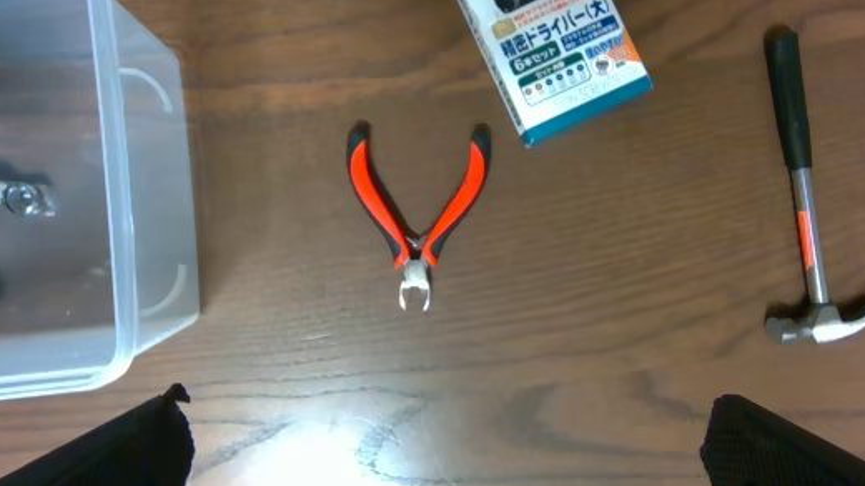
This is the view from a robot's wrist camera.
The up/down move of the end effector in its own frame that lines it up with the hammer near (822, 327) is 101 mm down.
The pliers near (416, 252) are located 224 mm from the end effector's fingertips.
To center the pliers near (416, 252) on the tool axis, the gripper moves 17 mm to the left and 66 mm down.
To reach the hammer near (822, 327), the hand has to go right.
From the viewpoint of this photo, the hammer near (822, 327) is 307 mm away.
